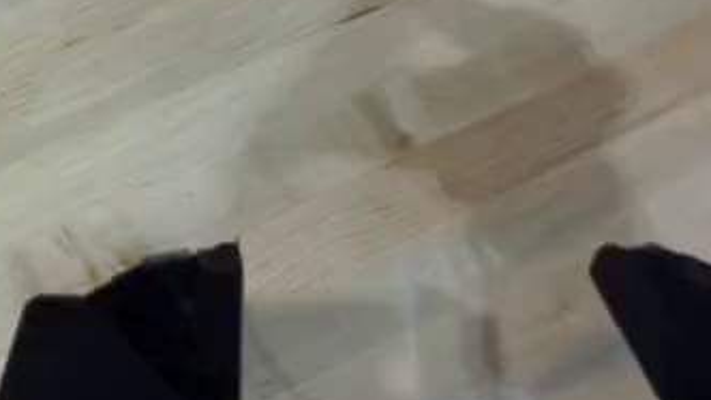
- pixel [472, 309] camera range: 45.7 cm
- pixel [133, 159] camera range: 44.0 cm
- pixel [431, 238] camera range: 46.2 cm
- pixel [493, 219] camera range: 47.1 cm
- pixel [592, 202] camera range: 48.4 cm
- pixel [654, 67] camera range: 51.2 cm
